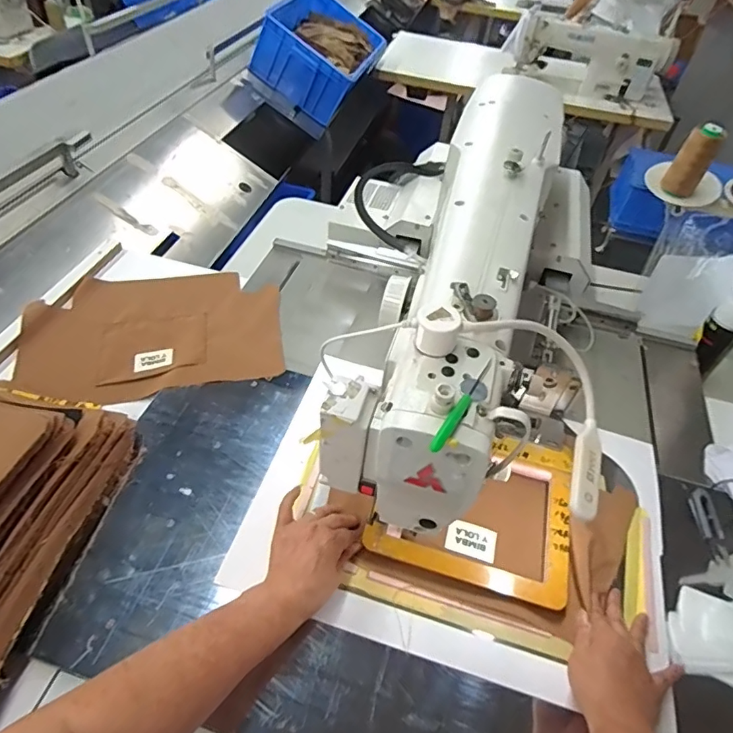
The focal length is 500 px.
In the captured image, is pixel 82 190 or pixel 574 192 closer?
pixel 574 192

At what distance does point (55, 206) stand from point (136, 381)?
67.1cm

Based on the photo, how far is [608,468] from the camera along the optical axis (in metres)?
0.707

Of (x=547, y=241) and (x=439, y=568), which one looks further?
(x=547, y=241)

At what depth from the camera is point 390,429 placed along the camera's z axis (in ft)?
1.385

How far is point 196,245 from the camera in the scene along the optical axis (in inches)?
54.42

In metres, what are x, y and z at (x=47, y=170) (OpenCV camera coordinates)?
(-0.720, -0.441, 1.134)

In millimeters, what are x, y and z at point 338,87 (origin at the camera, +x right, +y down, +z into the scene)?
(-101, -977, 1791)

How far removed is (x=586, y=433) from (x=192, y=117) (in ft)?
5.086

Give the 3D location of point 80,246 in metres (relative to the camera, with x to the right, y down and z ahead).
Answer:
(-0.649, -0.271, 1.136)

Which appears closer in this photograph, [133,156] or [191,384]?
[191,384]

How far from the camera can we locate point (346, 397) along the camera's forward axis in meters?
0.438

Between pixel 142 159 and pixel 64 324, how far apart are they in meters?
0.740

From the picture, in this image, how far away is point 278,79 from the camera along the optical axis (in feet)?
5.911

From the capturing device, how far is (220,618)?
1.475ft

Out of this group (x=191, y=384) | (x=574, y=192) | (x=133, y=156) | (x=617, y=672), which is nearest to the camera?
(x=617, y=672)

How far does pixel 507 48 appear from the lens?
2053 millimetres

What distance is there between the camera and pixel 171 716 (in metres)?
0.375

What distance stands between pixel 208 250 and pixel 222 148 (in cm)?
44.6

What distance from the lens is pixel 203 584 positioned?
21.87 inches

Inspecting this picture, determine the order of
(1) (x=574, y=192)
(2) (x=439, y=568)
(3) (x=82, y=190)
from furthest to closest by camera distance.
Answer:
1. (3) (x=82, y=190)
2. (1) (x=574, y=192)
3. (2) (x=439, y=568)

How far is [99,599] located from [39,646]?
2.59 inches

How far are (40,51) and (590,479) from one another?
2418 mm
